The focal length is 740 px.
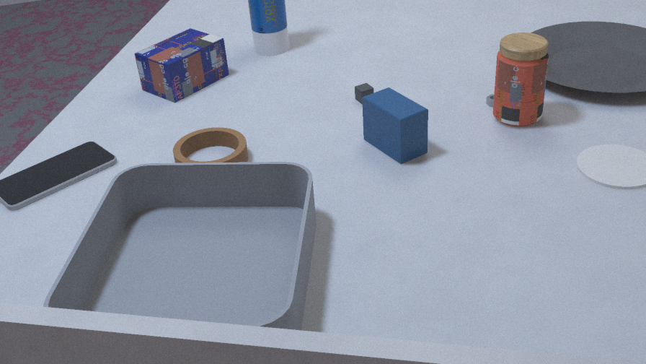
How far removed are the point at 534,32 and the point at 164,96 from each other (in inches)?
23.38

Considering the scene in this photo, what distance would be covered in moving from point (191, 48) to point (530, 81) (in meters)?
0.50

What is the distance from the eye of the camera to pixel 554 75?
3.609 ft

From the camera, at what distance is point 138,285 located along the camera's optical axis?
2.543 ft

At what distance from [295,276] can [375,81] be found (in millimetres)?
526

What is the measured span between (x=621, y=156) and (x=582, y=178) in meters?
0.07

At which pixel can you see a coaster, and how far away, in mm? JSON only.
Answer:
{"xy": [613, 166], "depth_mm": 899}

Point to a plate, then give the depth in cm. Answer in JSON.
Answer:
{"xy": [596, 55], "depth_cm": 115.3}

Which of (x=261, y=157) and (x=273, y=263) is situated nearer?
(x=273, y=263)

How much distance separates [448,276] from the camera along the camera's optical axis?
0.76 m

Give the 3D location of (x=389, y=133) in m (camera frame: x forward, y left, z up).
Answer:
(0.935, -0.084, 0.060)

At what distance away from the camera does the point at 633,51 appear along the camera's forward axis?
3.795 ft

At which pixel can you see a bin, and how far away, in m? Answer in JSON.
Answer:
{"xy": [197, 245], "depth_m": 0.825}

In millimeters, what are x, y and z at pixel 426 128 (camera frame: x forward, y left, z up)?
(936, -130, 67)

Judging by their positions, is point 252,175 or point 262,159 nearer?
point 252,175

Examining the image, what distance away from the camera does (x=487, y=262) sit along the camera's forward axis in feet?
2.54

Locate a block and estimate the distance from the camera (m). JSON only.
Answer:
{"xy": [395, 125], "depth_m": 0.917}

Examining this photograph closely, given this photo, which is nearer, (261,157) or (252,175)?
(252,175)

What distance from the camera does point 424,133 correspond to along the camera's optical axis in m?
0.94

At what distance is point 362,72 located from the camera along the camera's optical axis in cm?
116.7

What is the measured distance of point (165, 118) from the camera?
1.08m
